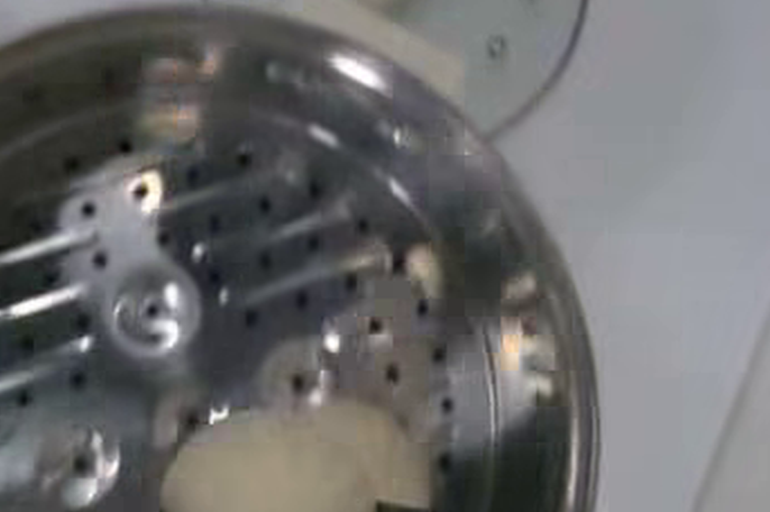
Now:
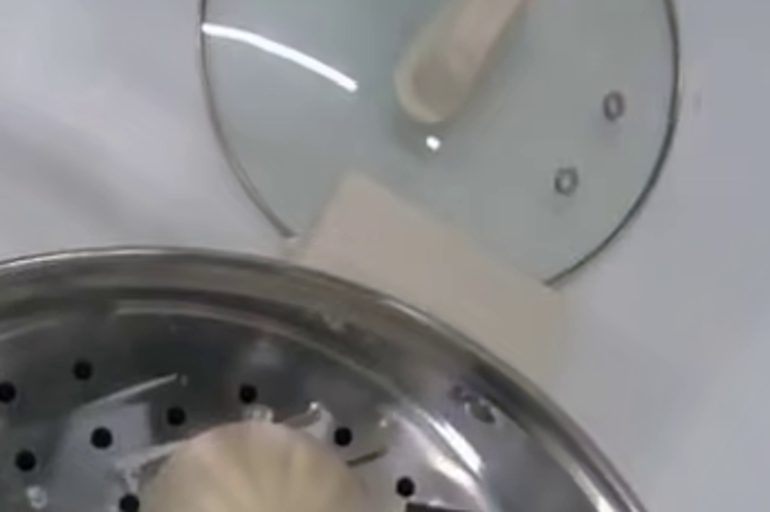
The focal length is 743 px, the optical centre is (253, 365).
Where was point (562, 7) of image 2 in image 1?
out of view
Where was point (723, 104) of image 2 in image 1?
out of view
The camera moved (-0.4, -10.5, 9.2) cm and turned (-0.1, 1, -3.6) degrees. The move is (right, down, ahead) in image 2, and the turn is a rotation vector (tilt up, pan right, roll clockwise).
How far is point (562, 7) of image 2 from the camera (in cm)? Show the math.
Same point in image 1: out of view, so can't triangulate
Depth ~ 41.3 cm
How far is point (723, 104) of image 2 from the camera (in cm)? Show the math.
Same point in image 1: out of view, so can't triangulate
Depth ~ 42.7 cm
